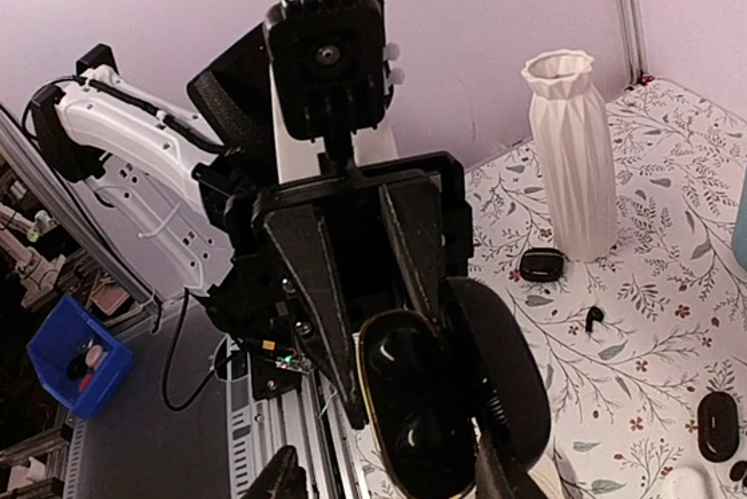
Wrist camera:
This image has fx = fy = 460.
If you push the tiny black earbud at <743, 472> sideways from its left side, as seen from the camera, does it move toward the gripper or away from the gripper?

Away from the gripper

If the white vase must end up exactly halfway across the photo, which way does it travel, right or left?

Left

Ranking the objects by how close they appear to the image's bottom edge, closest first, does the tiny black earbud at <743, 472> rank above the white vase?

Yes

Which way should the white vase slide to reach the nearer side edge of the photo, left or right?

Right

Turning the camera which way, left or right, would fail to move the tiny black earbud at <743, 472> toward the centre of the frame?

Left

